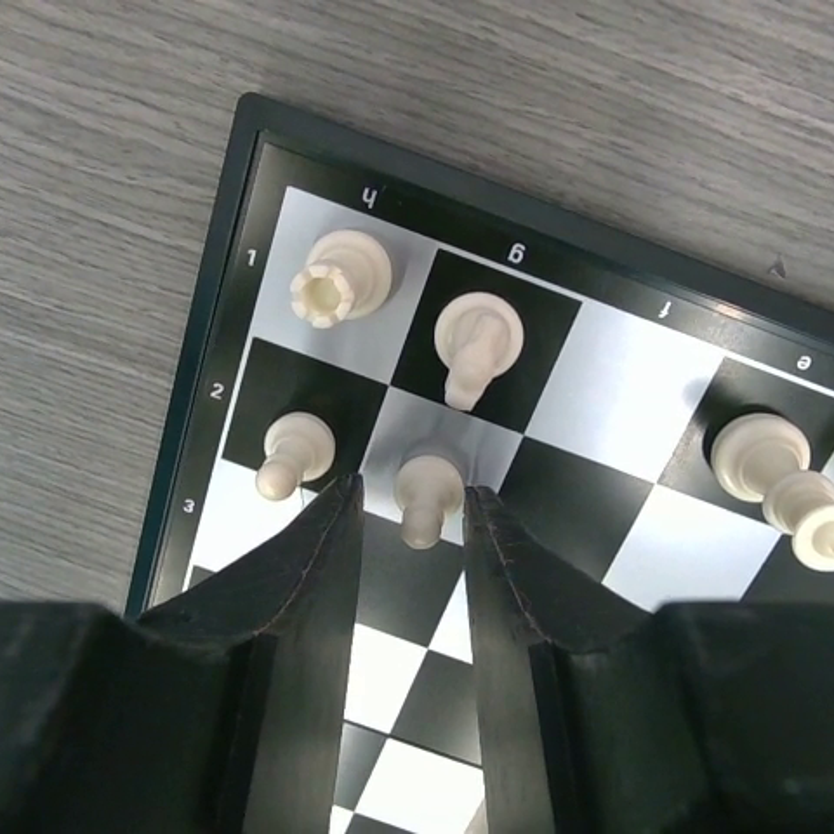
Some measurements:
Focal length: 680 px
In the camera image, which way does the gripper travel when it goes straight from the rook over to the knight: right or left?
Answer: Right
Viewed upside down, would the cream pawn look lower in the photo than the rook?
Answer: No
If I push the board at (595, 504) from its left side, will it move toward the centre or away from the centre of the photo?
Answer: Away from the centre
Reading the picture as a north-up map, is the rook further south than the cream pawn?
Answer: No
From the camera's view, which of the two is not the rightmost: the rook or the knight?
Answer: The rook
